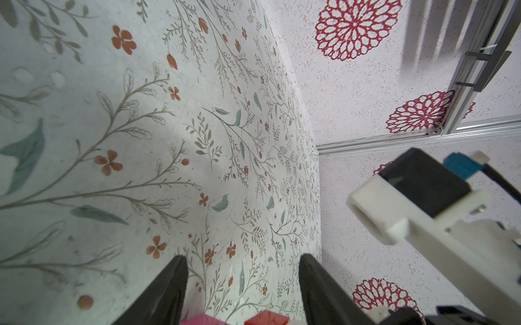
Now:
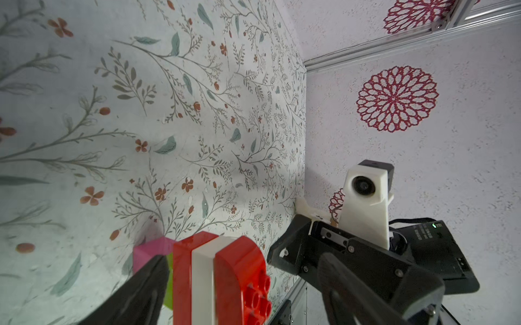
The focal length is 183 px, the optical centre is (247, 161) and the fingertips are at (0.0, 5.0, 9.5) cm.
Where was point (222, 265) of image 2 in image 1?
out of view
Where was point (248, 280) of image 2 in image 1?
out of view
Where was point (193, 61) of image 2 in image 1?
[247, 132]
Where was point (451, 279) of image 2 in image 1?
out of view
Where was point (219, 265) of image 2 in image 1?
out of view
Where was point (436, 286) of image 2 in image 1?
out of view
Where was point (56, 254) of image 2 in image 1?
[107, 318]
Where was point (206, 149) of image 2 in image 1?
[248, 213]
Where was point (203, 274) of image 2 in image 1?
out of view
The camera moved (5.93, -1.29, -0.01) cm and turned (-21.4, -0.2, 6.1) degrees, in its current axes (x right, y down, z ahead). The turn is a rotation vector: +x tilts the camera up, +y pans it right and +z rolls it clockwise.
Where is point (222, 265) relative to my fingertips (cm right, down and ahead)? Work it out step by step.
In image 1: out of view, so can't triangulate
Depth by eye ≈ 11.1 cm
Right of the camera ≈ -1.5 cm
Down from the camera ≈ 6.0 cm
Offset = (right, down, depth) − fingertips = (-1.5, 6.0, 11.1) − (0.0, 5.0, 9.5) = (-1.5, 1.0, 1.6) cm
Would closing now pinch that exact spot? maybe
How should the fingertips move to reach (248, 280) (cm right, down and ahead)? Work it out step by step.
In image 1: out of view, so can't triangulate
Depth by eye ≈ 11.2 cm
Right of the camera ≈ 0.1 cm
Down from the camera ≈ 6.9 cm
Offset = (right, down, depth) − fingertips = (0.1, 6.9, 11.2) − (0.0, 5.0, 9.5) = (0.1, 1.9, 1.7) cm
Would closing now pinch that exact spot? no
